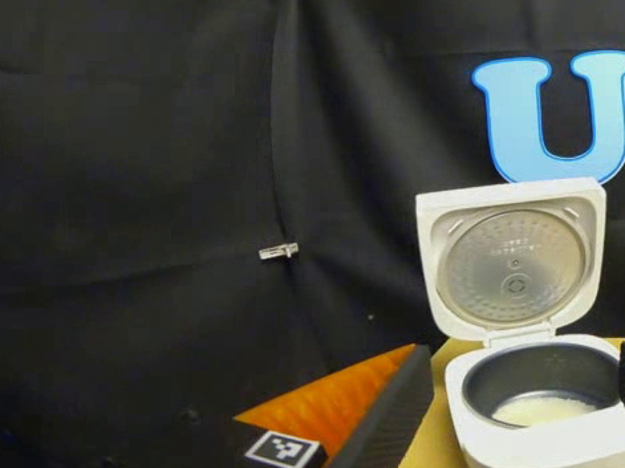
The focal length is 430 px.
Operator: Estimate the distance between the camera and the inner pot at (543, 394). Measure in cm.
Robot: That's 51 cm.
Operator: What's the range from the camera to the point at (377, 157) in cm?
Robot: It's about 92 cm away.
Operator: I'm trying to tell which is farther from the camera, the point at (543, 296) or the point at (194, 383).
Robot: I think the point at (194, 383).
Operator: Along the viewing direction, how far away is the point at (350, 62) in cm?
Robot: The depth is 89 cm.
Operator: Tell me how far into the scene the point at (520, 236) sits, measured from the camera. Measure in cm.
Robot: Looks like 48 cm.
Operator: What is the depth value of the point at (475, 3) in cm?
Robot: The camera is 70 cm from the point at (475, 3).
Operator: Report the depth value at the point at (504, 108). Measure in cm.
Robot: Roughly 73 cm.
Operator: Estimate, in the real 3D scene, the distance from the point at (194, 383) to the inner pot at (543, 394). Measure in cm.
Robot: About 69 cm.
